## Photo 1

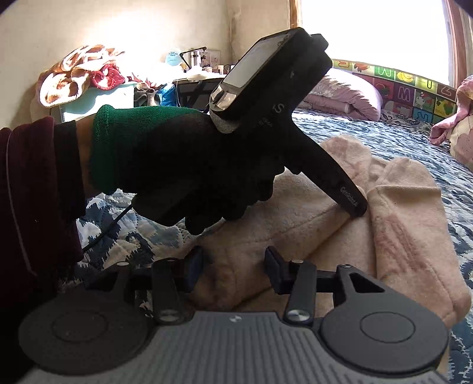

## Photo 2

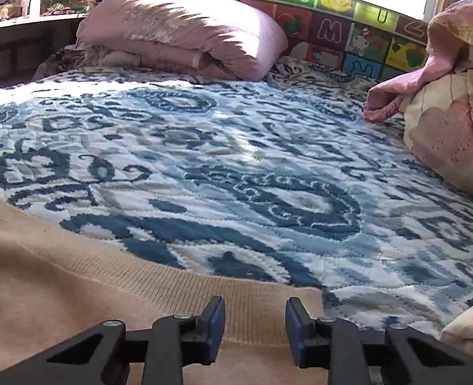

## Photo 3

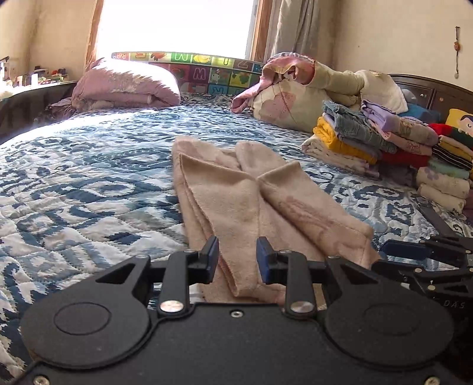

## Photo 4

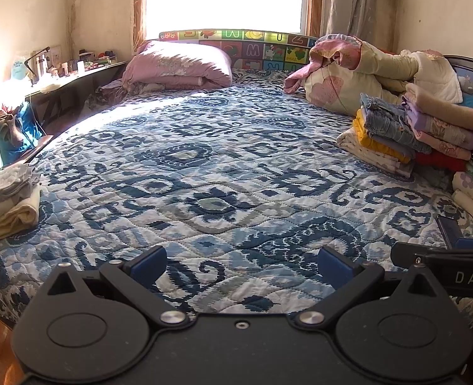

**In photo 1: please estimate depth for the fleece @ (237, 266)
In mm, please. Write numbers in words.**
one hundred forty-three millimetres

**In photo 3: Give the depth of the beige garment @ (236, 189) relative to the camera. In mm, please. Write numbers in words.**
two hundred ninety-two millimetres

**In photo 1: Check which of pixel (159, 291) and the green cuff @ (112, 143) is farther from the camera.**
the green cuff @ (112, 143)

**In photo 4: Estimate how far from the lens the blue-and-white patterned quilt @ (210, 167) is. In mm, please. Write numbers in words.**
five hundred thirty-seven millimetres

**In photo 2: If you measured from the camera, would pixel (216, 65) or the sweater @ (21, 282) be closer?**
the sweater @ (21, 282)

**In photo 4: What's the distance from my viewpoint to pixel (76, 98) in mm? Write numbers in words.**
one thousand seven hundred twenty-five millimetres

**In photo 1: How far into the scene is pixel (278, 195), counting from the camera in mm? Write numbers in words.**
two hundred seven millimetres

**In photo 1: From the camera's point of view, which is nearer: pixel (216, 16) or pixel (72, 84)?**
pixel (72, 84)

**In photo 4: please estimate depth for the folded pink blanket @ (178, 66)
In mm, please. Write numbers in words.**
one thousand one hundred eighty-two millimetres

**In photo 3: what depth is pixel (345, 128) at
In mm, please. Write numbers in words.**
five hundred twenty-five millimetres

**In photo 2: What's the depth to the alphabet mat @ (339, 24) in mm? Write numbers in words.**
one thousand one hundred ninety millimetres

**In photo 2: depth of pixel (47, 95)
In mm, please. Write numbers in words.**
five hundred twenty-four millimetres

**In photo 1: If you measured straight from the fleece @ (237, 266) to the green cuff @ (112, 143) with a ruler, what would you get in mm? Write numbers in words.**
one hundred thirteen millimetres

